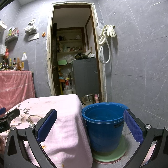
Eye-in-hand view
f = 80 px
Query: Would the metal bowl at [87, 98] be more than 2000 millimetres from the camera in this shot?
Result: no
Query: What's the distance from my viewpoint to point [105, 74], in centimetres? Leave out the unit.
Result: 108.6
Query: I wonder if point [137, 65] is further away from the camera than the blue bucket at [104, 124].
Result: yes
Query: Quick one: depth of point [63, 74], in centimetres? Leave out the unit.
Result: 214.7
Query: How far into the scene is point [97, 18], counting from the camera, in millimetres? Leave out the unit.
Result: 940
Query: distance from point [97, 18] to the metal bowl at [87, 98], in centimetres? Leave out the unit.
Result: 134.6
